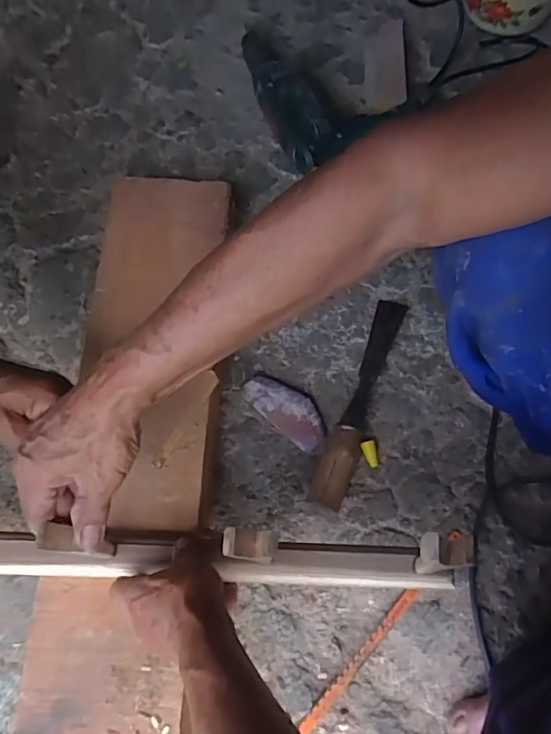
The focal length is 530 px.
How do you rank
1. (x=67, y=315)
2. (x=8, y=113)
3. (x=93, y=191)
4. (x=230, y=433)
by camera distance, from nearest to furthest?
(x=230, y=433)
(x=67, y=315)
(x=93, y=191)
(x=8, y=113)

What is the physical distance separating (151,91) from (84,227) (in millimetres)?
260

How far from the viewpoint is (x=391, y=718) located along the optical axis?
50.5cm

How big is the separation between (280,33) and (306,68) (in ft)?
0.35

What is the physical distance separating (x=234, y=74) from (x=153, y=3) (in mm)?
204

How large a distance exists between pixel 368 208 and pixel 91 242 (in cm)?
55.3

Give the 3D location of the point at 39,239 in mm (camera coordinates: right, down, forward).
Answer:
(-315, -166, 773)

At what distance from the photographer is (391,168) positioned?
301mm

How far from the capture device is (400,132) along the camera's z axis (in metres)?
0.30

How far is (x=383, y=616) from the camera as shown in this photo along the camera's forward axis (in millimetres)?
546

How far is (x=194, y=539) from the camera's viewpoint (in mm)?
514

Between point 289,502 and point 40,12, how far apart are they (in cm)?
89.8

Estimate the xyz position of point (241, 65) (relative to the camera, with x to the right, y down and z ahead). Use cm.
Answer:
(-4.7, -46.1, 88.7)

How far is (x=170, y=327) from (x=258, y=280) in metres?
0.07

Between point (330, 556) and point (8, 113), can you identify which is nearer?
point (330, 556)

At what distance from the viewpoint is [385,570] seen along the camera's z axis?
484 millimetres

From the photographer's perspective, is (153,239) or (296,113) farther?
(296,113)

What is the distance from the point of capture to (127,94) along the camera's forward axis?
88.1 cm

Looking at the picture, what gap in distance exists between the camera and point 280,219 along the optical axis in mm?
327

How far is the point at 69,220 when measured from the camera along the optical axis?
782 millimetres

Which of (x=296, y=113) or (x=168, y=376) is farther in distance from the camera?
(x=296, y=113)

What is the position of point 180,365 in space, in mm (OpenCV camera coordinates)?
(-62, 1, 366)

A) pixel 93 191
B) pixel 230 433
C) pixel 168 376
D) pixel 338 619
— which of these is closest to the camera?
pixel 168 376
